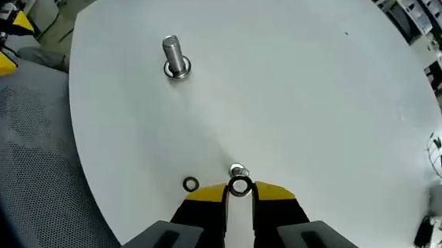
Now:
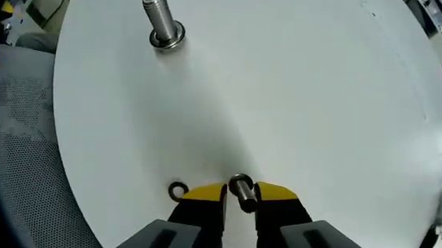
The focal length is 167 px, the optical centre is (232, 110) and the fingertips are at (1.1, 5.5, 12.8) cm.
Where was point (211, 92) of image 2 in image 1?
[213, 111]
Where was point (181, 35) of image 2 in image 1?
[188, 68]
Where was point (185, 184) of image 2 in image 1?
[196, 179]
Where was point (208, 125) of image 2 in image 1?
[212, 136]
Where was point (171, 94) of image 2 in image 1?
[182, 113]
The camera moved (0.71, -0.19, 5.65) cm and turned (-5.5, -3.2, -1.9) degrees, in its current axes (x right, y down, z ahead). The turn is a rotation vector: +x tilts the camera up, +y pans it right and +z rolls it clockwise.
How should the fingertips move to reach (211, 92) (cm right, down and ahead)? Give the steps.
In image 1: (213, 111)
Lens distortion: small
Without the rotation = (213, 111) rotated by (5.5, 3.2, 1.9) degrees = (223, 94)
Shift in x = 223 - 211 = 12 px
Pixels from centre = 223 - 232 = -9 px
Depth = (focal length * move right - pixels from centre * move ahead) / shift = (167 * 0.71 - (-9) * 5.65) / 12 = (118.57 - (-50.85)) / 12 = 169.42 / 12 = 14.1 cm
Right of the camera = (x - centre x) * depth / focal length = (211 - 232) * 14.1 / 167 = -1.8 cm
Down from the camera = (y - centre y) * depth / focal length = (92 - 110) * 14.1 / 167 = -1.5 cm
Offset = (right, down, depth) - fingertips = (-1.8, -1.5, 14.1) - (1.1, 5.5, 12.8) = (-2.9, -7.0, 1.3) cm
Between the fingers? no
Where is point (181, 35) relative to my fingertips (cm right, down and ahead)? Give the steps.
In image 1: (188, 68)
Lens distortion: too large to triangulate
Depth by eye ~ 14.6 cm
Right of the camera ~ -5.0 cm
Down from the camera ~ -7.4 cm
Offset = (right, down, depth) - fingertips = (-5.0, -7.4, 14.6) - (1.1, 5.5, 12.8) = (-6.1, -12.9, 1.8) cm
Between the fingers? no
